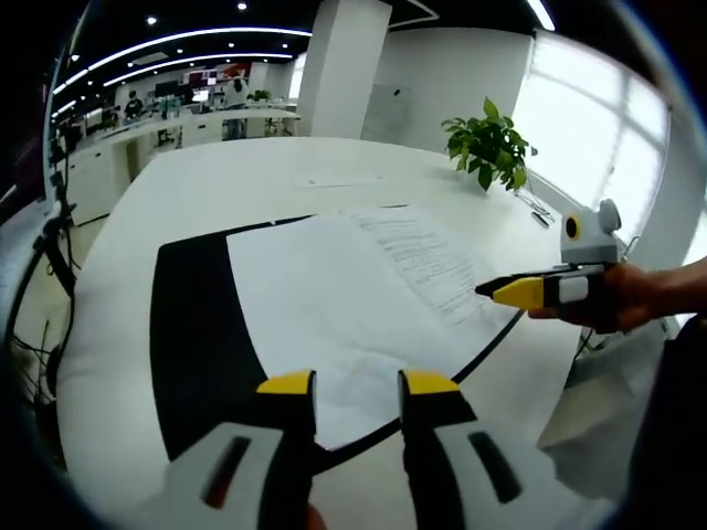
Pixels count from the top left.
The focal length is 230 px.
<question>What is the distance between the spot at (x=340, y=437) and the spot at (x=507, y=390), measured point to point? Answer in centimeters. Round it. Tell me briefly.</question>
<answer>approx 18 centimeters</answer>
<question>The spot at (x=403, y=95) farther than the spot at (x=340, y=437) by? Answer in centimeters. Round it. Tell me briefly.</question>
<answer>Depth difference is 241 centimeters.</answer>
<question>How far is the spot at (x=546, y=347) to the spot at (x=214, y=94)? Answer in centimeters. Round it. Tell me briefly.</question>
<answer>~538 centimeters</answer>
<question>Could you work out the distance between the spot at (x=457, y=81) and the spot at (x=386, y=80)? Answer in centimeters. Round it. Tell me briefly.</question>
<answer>Looks like 122 centimeters.</answer>
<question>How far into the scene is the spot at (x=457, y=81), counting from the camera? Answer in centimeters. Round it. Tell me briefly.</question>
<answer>The camera is 194 centimeters from the spot at (x=457, y=81).</answer>
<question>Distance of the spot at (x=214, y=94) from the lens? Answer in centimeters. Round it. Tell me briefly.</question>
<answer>That's 300 centimeters.</answer>
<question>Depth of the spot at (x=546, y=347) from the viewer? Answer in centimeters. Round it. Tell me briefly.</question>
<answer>Approximately 24 centimeters.</answer>
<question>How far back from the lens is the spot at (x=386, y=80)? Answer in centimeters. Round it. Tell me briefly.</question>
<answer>It's about 268 centimeters away.</answer>
